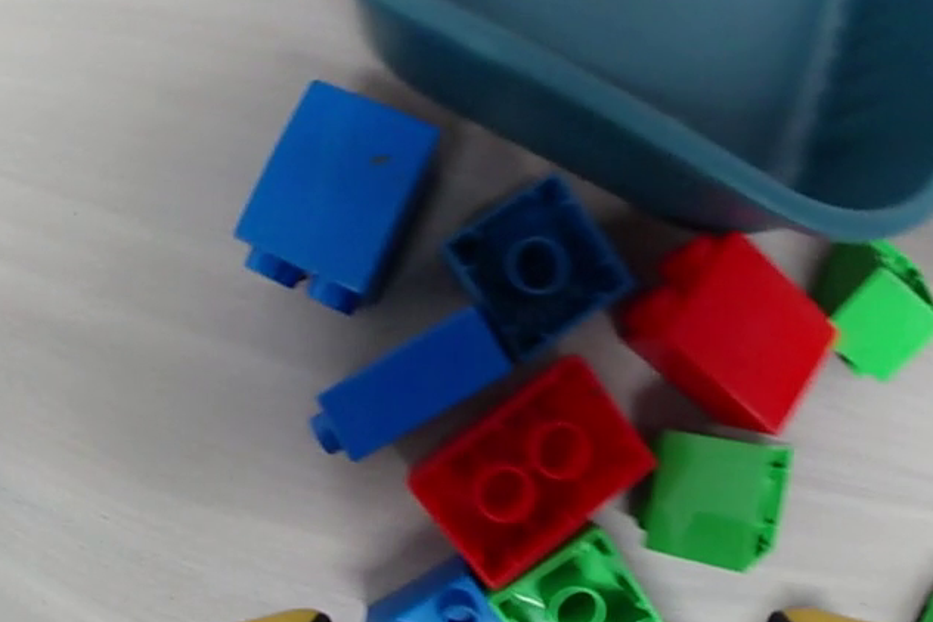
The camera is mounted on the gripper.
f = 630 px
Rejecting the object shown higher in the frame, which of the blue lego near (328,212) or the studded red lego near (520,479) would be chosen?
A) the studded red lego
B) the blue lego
A)
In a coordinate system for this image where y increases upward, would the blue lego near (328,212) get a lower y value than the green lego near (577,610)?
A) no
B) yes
A)
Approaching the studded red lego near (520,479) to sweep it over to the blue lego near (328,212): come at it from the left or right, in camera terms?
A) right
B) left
A)
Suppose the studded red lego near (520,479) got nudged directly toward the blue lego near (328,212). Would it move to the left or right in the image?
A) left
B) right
A)
